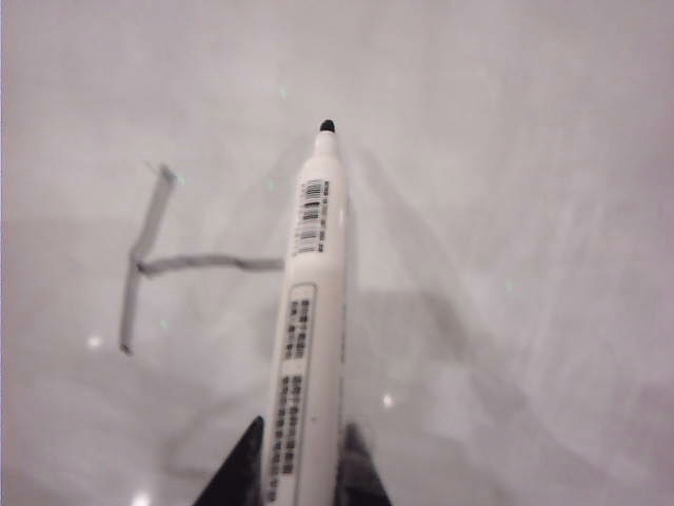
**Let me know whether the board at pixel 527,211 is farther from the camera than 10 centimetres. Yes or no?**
yes

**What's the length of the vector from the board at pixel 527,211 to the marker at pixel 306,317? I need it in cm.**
9.2

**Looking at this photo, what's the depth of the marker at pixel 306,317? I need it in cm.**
10.0

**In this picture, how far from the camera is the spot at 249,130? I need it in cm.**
17.0

